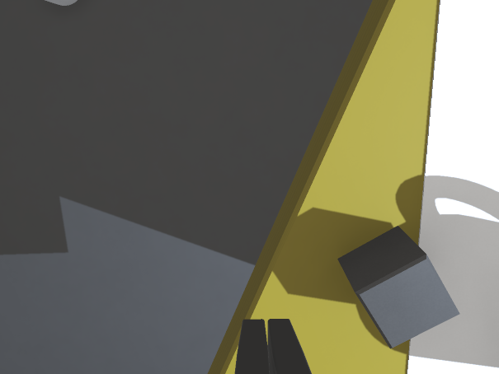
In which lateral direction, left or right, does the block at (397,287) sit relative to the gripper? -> right
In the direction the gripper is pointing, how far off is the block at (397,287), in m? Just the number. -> 0.022
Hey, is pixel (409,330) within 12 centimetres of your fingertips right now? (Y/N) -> Y
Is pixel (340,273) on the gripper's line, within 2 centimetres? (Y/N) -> N
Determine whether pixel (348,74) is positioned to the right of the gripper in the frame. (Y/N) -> Y
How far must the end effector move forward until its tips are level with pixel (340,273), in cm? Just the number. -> 5.4
